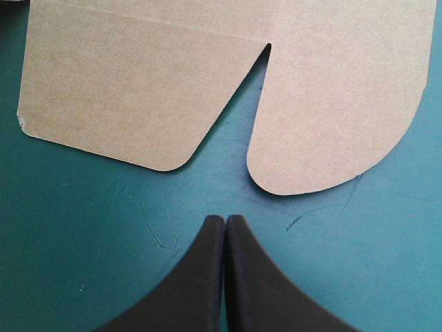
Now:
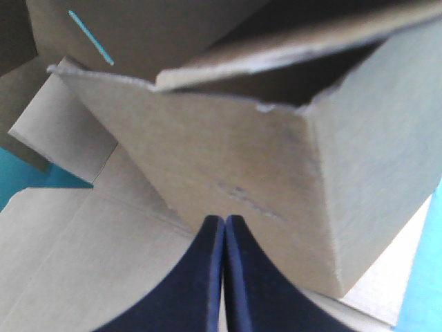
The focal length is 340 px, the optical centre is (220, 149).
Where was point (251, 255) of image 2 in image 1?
on the gripper
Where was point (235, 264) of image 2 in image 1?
on the gripper
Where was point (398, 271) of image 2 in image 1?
out of view
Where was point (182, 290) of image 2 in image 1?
on the gripper
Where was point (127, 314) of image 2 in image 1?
on the gripper
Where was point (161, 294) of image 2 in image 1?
on the gripper
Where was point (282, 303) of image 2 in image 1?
on the gripper
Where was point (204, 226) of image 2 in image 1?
on the gripper
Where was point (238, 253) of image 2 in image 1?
on the gripper
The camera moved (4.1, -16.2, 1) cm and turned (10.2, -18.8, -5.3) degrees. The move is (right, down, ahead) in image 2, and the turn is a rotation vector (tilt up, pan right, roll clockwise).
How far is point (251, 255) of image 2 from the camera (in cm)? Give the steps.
Match in image 1: it moves with the camera, so can't triangulate
Estimated depth ≈ 9.0 cm
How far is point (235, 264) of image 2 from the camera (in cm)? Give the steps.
Match in image 1: it moves with the camera, so can't triangulate
Estimated depth ≈ 8.7 cm
